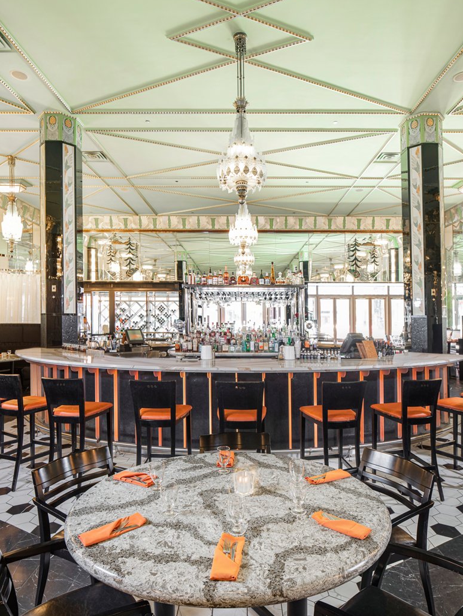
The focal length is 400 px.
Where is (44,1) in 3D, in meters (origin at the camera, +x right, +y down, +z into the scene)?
(-1.83, -2.99, 4.14)

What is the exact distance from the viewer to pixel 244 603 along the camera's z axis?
44.0 inches

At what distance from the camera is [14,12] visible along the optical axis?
4.30 m

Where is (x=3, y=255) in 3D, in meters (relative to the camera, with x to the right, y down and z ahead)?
(-5.26, -1.19, 9.46)

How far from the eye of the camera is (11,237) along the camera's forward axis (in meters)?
7.43

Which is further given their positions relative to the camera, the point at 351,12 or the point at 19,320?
the point at 19,320

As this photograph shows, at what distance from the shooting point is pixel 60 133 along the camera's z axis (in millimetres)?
6320

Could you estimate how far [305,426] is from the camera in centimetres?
466

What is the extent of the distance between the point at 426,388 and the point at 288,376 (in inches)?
58.6

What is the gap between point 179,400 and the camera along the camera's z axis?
4853 millimetres

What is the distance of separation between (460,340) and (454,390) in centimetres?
238

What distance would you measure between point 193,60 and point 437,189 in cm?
396

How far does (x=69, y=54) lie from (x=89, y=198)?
214 inches

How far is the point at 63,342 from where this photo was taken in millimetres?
6326

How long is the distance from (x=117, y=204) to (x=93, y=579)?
9.66 metres

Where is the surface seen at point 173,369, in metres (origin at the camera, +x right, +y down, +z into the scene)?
(-0.65, 0.70, 4.52)

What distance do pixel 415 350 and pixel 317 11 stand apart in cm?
463

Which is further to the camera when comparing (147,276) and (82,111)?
(147,276)

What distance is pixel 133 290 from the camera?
11.3 m

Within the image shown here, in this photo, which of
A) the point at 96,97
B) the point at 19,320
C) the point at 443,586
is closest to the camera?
the point at 443,586

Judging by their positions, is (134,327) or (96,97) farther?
(134,327)

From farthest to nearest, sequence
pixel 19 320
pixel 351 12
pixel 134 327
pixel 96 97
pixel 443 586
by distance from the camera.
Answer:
pixel 134 327 → pixel 19 320 → pixel 96 97 → pixel 351 12 → pixel 443 586

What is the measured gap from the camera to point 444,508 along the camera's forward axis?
3.43 m
